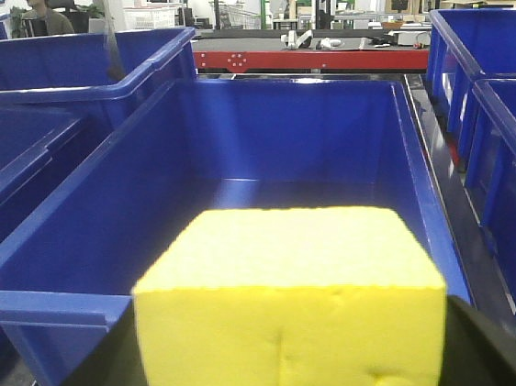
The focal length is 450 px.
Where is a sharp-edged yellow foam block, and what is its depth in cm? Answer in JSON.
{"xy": [290, 325], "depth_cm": 7.6}
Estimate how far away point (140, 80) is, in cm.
63.3
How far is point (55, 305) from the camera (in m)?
0.32
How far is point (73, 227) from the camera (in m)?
0.43
